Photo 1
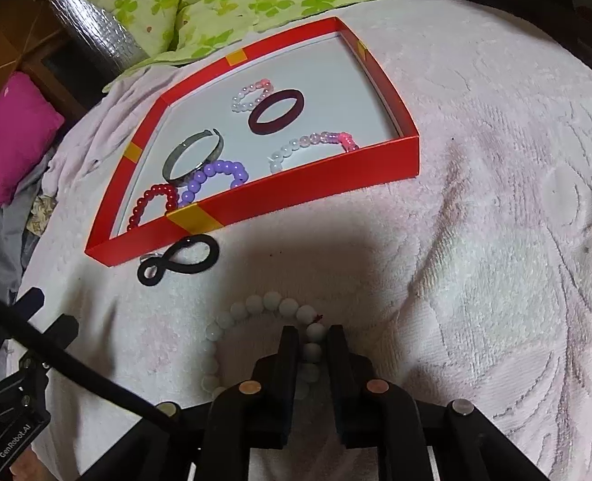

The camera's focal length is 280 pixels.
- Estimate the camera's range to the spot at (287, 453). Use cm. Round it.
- 10 centimetres
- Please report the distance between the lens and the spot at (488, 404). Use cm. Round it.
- 8 centimetres
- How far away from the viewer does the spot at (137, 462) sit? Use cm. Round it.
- 4 centimetres
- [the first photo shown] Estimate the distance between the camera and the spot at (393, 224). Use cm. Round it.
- 14 centimetres
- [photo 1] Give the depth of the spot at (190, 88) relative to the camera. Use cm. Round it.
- 33 centimetres
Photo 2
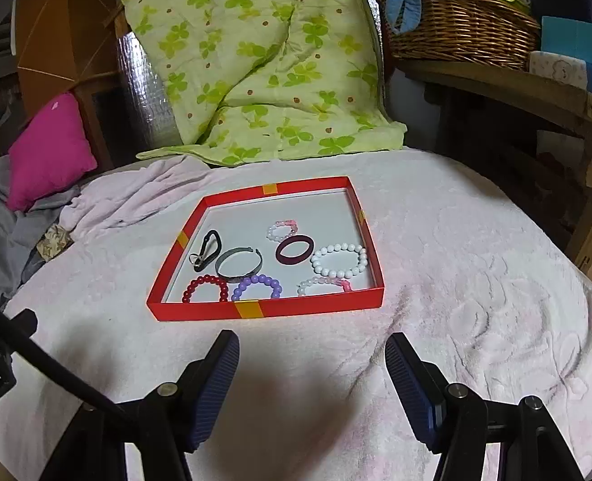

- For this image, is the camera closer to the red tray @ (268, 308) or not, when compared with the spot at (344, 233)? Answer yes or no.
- yes
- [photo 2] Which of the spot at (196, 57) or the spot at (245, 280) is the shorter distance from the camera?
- the spot at (245, 280)
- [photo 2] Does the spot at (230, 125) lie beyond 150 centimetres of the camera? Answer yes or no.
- no
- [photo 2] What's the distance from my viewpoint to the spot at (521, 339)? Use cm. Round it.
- 20 centimetres
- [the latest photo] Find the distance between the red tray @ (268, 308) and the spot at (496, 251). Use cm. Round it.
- 31 centimetres
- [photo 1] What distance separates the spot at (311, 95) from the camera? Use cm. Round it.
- 21 centimetres
